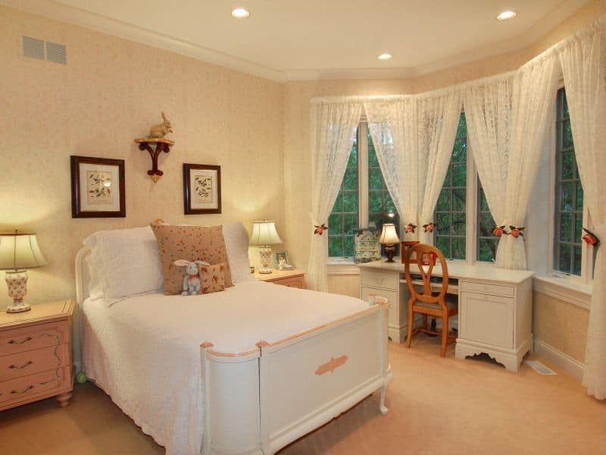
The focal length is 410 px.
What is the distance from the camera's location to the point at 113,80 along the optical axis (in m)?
3.30

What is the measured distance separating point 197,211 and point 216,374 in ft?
7.51

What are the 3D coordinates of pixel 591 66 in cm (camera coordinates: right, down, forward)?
(196, -109, 276)

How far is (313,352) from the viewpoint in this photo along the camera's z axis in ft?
6.98

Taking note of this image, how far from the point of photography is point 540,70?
3.36m

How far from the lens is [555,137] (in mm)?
3516

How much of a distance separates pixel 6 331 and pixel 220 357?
1.59 m

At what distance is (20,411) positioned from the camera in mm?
2662

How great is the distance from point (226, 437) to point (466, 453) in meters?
1.30

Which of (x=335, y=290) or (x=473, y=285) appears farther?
(x=335, y=290)

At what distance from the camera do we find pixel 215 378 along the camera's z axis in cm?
178

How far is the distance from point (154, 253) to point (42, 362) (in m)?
0.96

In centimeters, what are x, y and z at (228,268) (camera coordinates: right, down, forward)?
(-58, 31, 314)

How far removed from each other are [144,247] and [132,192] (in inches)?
26.7

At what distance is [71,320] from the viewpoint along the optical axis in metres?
2.91

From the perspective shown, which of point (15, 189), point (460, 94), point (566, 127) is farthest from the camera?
point (460, 94)

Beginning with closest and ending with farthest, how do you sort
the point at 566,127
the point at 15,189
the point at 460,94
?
the point at 15,189 → the point at 566,127 → the point at 460,94

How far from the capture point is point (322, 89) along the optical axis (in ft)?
14.8

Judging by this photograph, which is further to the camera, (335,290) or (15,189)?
(335,290)

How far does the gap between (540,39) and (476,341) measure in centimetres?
263

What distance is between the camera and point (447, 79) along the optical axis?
4227 millimetres

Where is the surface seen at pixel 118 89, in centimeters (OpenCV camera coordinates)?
(-151, -113, 333)

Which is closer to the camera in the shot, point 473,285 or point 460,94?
point 473,285
